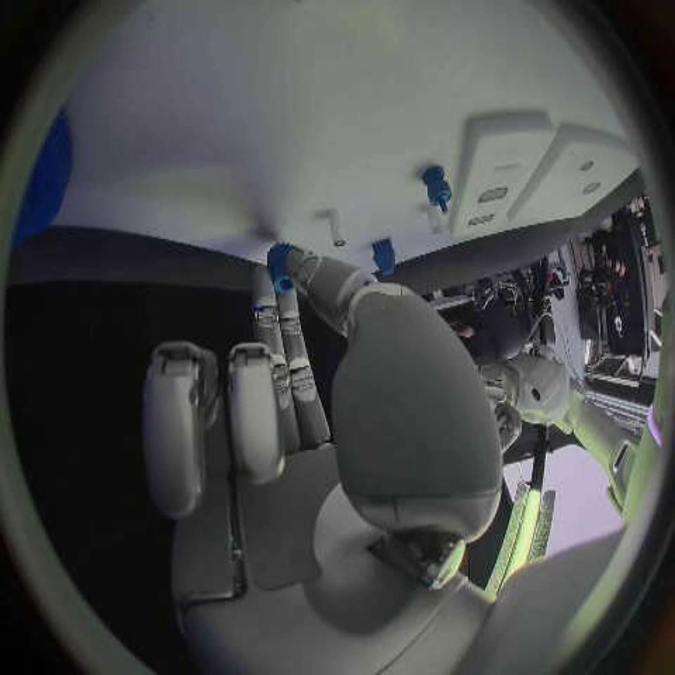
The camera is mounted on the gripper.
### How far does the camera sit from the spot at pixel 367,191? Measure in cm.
I'd say 10.2 centimetres.

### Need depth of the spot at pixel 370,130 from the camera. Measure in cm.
Roughly 6.2 centimetres from the viewpoint.

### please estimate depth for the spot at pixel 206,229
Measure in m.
I'd say 0.095 metres.

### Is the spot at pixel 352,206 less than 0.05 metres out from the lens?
no

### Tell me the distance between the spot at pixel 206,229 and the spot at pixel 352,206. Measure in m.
The distance is about 0.094 metres.

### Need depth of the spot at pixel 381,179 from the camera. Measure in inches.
Depth: 3.7 inches.

